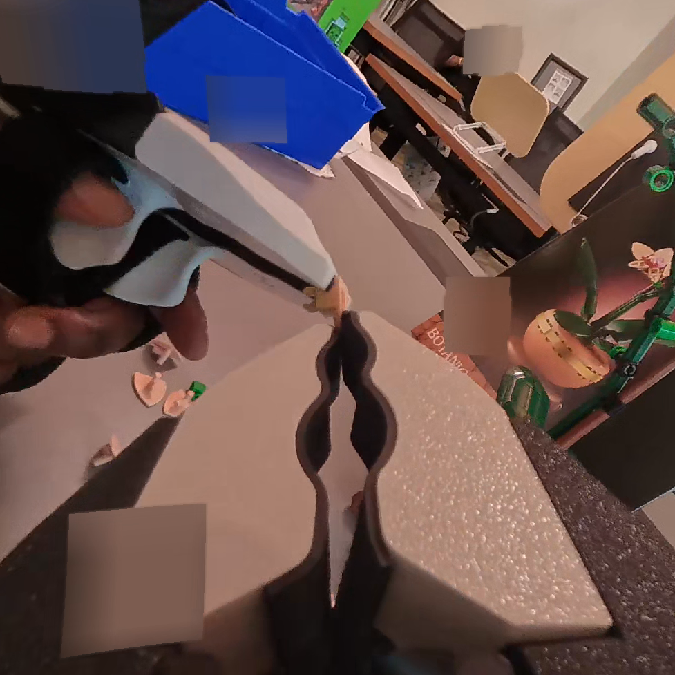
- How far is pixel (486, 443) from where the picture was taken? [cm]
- 8.7cm
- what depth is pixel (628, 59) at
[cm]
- 460.2cm
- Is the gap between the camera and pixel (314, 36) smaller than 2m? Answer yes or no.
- yes
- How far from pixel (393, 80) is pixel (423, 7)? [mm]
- 1328mm
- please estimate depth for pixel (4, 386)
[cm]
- 19.4cm
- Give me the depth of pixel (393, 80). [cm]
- 228.7cm
